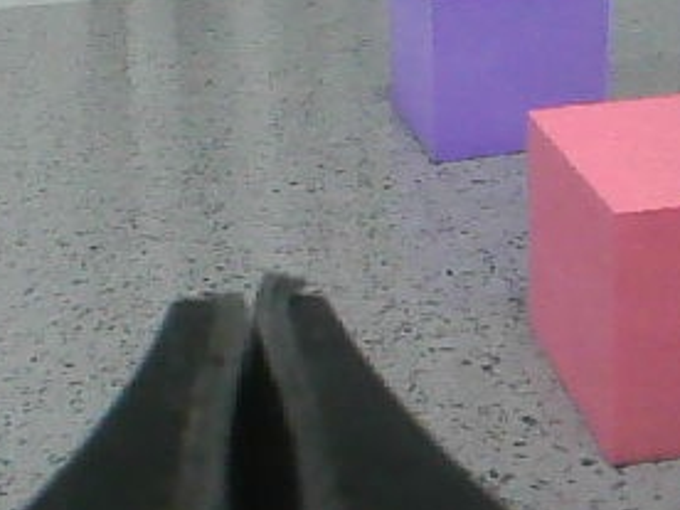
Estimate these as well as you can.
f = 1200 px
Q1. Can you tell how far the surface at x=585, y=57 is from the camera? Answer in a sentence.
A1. The surface at x=585, y=57 appears at a camera distance of 40.6 cm.

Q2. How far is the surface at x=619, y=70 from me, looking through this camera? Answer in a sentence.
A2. From where the picture was taken, the surface at x=619, y=70 is about 48.7 cm away.

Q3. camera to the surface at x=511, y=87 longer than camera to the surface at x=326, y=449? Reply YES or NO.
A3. YES

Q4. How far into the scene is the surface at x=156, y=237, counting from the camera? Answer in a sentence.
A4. In this image, the depth of the surface at x=156, y=237 is roughly 37.4 cm.

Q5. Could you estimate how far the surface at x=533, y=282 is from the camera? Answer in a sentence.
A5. The camera is separated from the surface at x=533, y=282 by 31.0 cm.

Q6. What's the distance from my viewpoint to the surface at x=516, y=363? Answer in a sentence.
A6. The range from the camera to the surface at x=516, y=363 is 30.3 cm.

